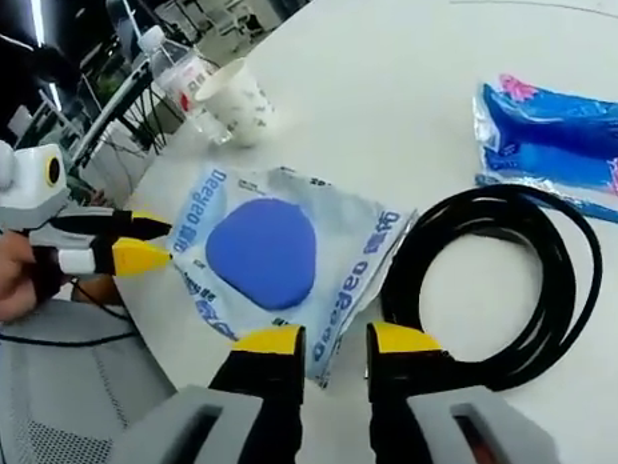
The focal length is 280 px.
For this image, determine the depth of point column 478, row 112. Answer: 140 mm
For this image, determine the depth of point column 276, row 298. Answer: 175 mm
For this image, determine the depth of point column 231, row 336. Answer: 186 mm
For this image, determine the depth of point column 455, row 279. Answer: 134 mm
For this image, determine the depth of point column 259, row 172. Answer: 258 mm
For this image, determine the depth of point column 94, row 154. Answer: 1259 mm
